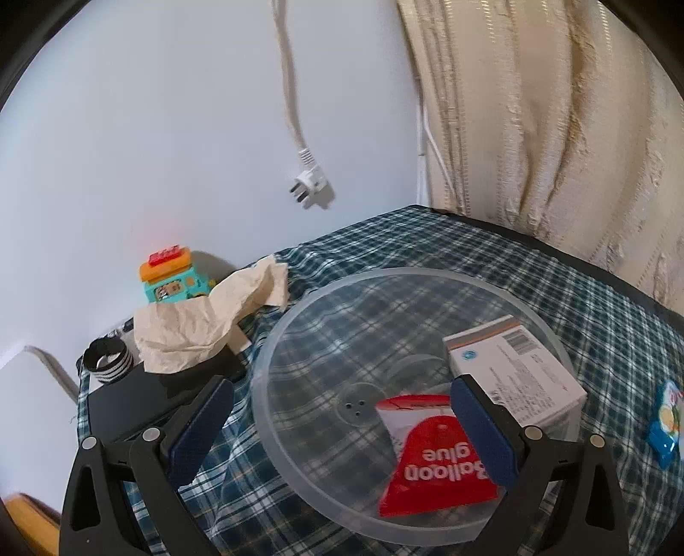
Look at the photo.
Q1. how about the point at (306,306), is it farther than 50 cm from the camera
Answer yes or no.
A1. no

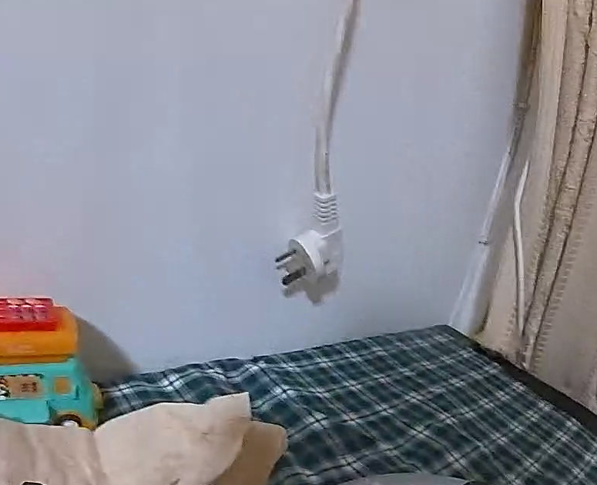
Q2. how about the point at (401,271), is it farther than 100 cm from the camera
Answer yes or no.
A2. no

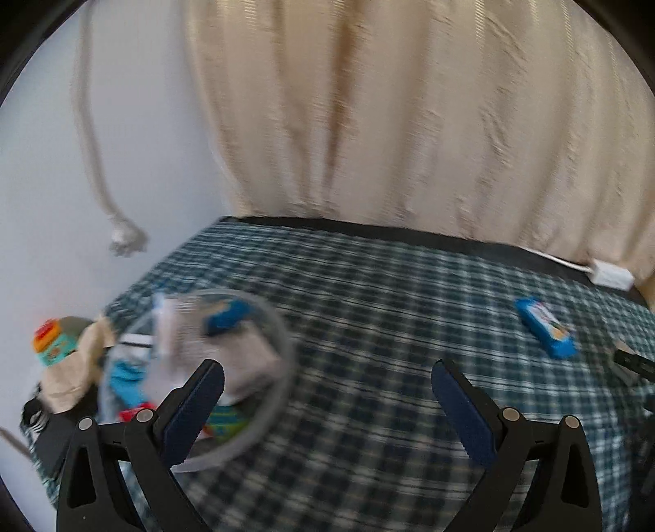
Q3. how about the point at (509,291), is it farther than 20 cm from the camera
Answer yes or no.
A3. yes

